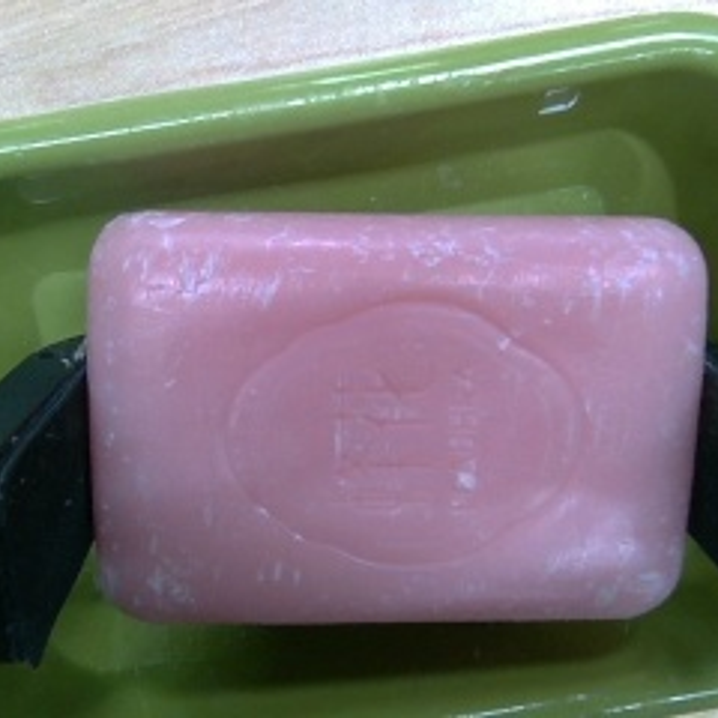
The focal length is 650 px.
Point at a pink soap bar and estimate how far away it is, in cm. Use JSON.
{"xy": [399, 387], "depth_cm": 6.9}
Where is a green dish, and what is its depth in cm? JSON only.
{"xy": [644, 115], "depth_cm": 9.0}
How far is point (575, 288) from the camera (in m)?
0.068
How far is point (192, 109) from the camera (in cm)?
7.7
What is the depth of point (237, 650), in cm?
10.7
